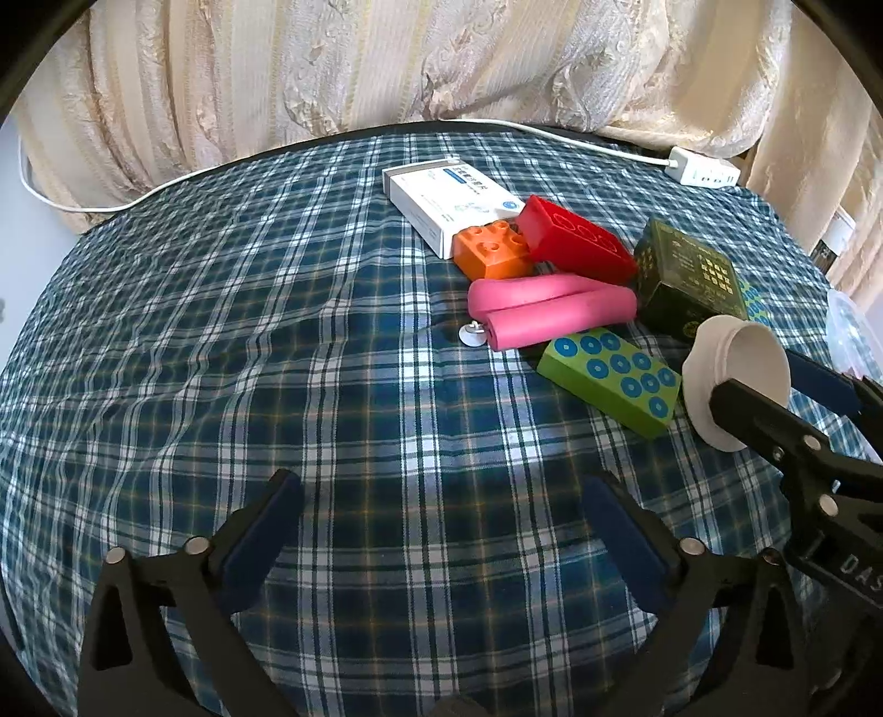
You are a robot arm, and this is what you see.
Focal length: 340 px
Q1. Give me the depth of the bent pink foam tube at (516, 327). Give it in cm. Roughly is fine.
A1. 12

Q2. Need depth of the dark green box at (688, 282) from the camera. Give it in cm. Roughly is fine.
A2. 13

